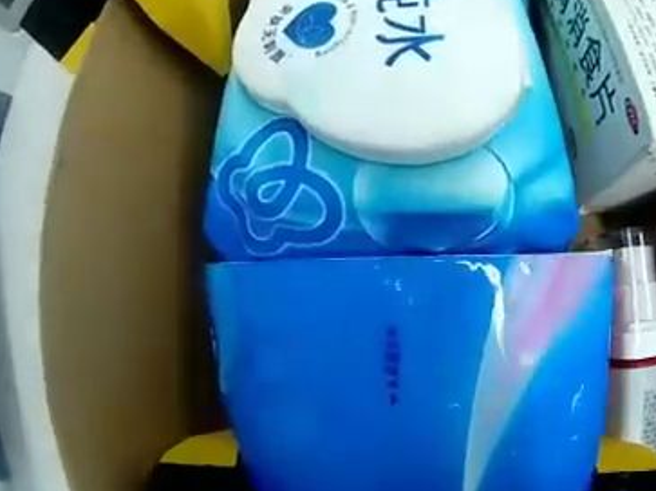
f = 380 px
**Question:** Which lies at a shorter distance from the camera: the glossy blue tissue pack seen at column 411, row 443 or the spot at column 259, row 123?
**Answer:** Closer: the glossy blue tissue pack seen at column 411, row 443

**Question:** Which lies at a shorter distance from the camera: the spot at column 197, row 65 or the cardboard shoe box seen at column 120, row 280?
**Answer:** Closer: the cardboard shoe box seen at column 120, row 280

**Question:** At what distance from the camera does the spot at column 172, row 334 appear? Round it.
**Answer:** Estimated at 10cm.

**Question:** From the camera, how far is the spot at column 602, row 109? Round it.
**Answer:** Close to 8cm.

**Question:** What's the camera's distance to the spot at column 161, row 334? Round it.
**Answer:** 9cm or so.

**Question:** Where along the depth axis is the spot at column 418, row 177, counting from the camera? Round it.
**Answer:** About 8cm.

